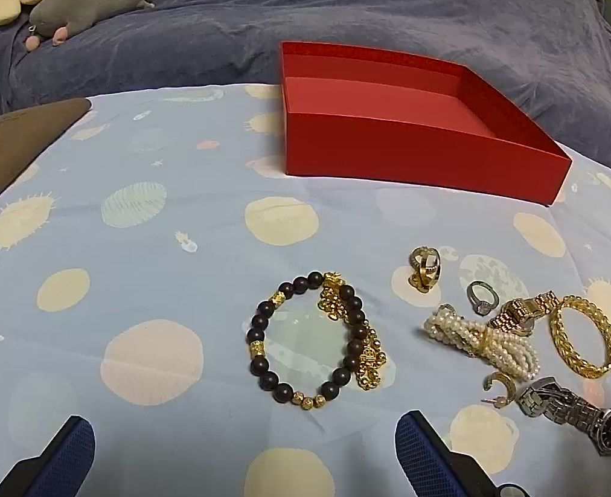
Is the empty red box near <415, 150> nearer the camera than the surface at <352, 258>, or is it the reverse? The surface at <352, 258>
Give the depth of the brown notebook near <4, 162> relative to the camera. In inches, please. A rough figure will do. 10 in
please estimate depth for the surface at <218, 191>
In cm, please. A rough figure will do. 25 cm
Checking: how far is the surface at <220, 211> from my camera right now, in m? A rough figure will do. 0.23 m
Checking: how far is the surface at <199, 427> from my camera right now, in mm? 133 mm
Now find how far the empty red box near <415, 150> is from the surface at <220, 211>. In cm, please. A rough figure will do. 14 cm
